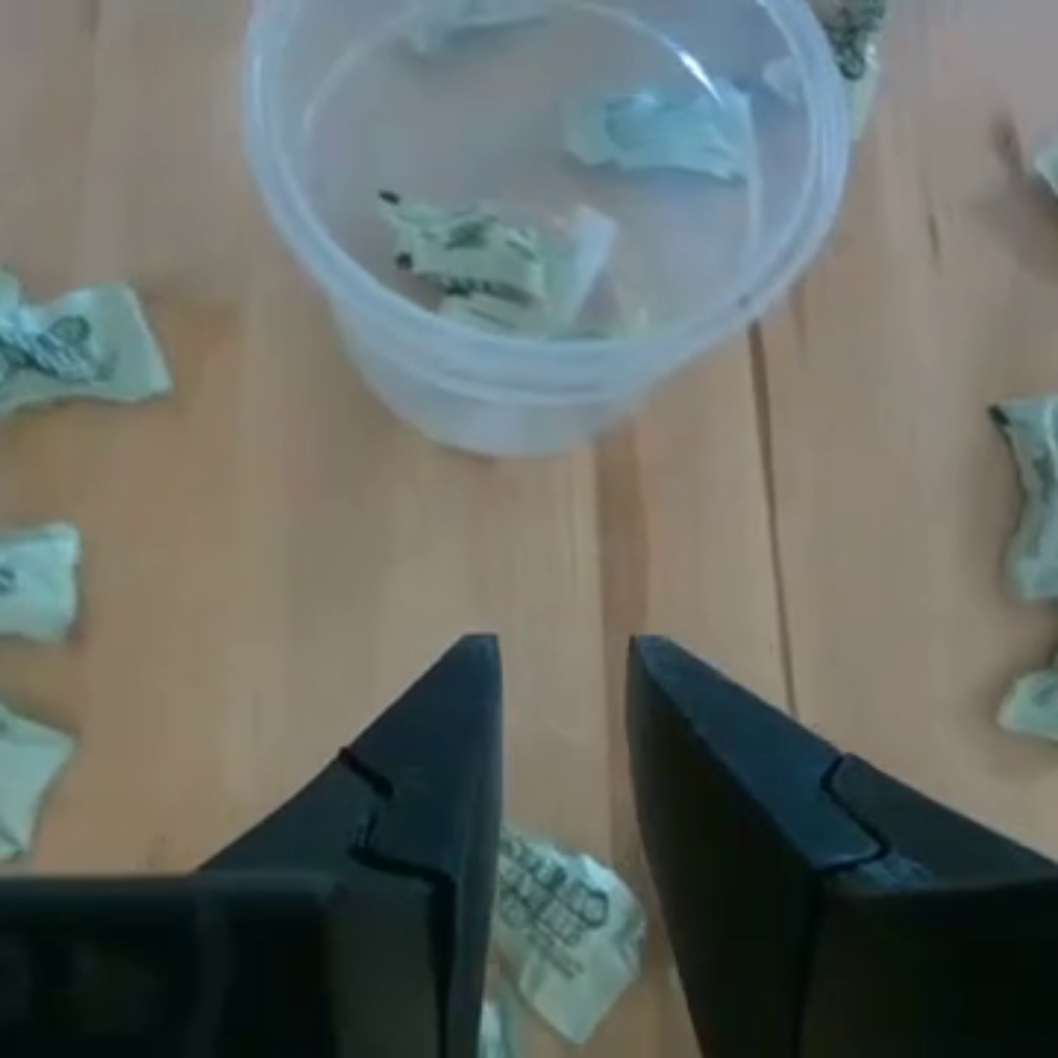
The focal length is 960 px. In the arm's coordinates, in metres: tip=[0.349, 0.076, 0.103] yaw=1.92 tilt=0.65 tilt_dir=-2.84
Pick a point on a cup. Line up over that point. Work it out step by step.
Cup: pixel (545, 218)
Where the gripper would land: (522, 749)
Error right in the picture ≈ 0.007 m
Error up in the picture ≈ 0.137 m
Picture right, in the arm's axes = (cos(yaw), sin(yaw)) = (cos(1.92), sin(1.92)) = (-0.342, 0.940)
Picture up, in the arm's axes = (-sin(yaw), cos(yaw)) = (-0.940, -0.342)
Move = error right × picture right + error up × picture up = 0.007 × (-0.342, 0.940) + 0.137 × (-0.940, -0.342) = (-0.131, -0.040) m
Goal = tip + move = (0.349, 0.076) + (-0.131, -0.040) = (0.218, 0.036) m
Length of the move = √((-0.131)² + (-0.040)²) = 0.137 m
Lined up to begin with (within 0.02 m)? 0.137 ≥ 0.02, so no
